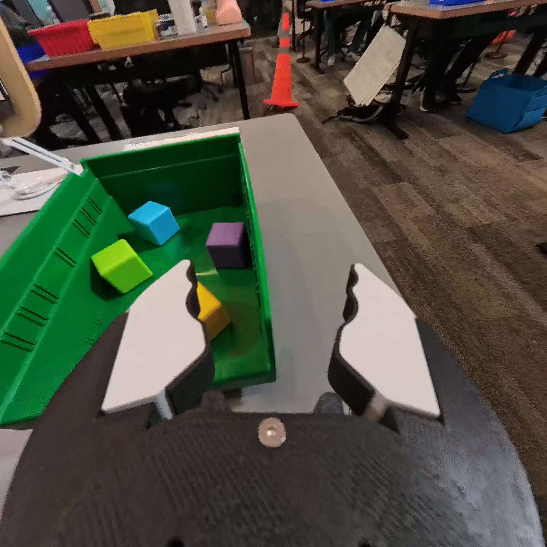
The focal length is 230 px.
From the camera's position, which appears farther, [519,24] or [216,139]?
[519,24]

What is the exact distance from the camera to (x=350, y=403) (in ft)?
0.237

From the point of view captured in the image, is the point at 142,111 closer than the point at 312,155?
No

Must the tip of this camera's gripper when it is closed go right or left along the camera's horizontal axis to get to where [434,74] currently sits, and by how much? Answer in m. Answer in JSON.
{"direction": "right", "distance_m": 1.376}

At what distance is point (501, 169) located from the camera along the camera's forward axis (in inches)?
59.91

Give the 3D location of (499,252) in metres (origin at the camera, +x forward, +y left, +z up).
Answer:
(1.113, -1.095, 0.100)

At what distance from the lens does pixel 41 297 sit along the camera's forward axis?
20.9 cm

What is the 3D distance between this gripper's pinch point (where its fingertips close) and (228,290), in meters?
0.139

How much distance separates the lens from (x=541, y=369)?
31.36 inches

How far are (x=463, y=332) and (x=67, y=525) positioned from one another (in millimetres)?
1177

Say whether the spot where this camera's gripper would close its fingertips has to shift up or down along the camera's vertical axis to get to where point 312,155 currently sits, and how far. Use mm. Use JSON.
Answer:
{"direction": "up", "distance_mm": 228}

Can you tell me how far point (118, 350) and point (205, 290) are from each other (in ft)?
0.493

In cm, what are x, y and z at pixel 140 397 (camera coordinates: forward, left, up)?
(6.0, 3.5, -3.3)

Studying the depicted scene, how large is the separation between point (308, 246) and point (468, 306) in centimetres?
102.8

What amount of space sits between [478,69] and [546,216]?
287.3 cm

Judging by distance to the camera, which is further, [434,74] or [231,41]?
[434,74]

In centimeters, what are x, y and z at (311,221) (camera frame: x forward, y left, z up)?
(33.7, -5.6, 7.7)

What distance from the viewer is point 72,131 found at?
2.703 m

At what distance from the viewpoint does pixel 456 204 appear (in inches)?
53.22

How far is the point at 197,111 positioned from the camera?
110.17 inches

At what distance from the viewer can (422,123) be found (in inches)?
80.68

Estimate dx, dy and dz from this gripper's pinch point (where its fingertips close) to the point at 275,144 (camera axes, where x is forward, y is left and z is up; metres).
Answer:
(0.360, -0.004, 0.278)

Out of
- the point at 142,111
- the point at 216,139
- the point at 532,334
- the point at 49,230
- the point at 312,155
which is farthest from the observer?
the point at 142,111

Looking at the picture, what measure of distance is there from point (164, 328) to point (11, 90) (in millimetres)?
456

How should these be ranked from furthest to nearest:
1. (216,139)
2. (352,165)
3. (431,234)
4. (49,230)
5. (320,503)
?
(352,165)
(431,234)
(216,139)
(49,230)
(320,503)

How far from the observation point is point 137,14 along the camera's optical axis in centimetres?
120.6

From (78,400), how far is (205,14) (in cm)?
218.9
